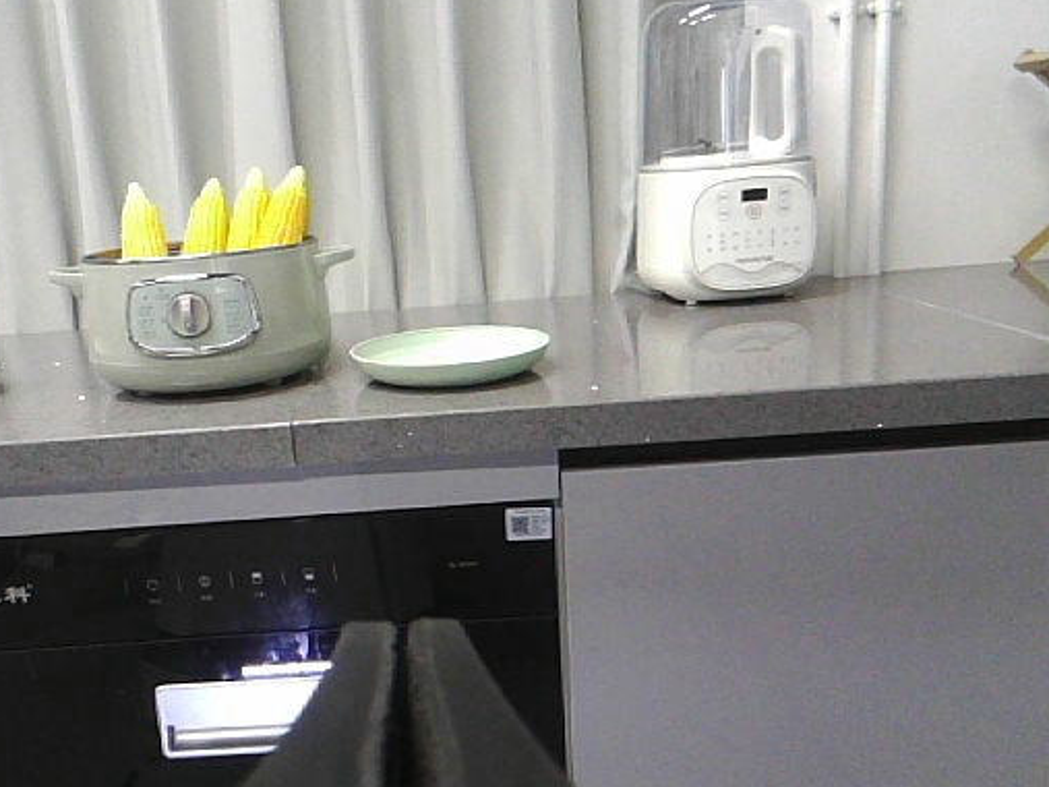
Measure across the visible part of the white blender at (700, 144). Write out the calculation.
Actual size: about 21.4 cm
Edges: (644, 144), (805, 144)
Apparent size = 805 - 644 = 161 px
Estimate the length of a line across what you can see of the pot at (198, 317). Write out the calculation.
Actual size: about 23.8 cm
Edges: (82, 324), (328, 311)
Apparent size = sqrt((328 - 82)^2 + (324 - 311)^2) = 246 px
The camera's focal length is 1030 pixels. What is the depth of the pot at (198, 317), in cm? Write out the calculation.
Distance from the camera = focal length * actual size / apparent size = 1030 * 23.8 / 246 = 99.7 cm
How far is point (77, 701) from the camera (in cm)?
95.9
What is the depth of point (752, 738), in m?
0.95
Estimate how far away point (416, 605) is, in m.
0.93
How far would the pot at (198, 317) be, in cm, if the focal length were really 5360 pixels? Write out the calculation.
Distance from the camera = focal length * actual size / apparent size = 5360 * 23.8 / 246 = 518.6 cm
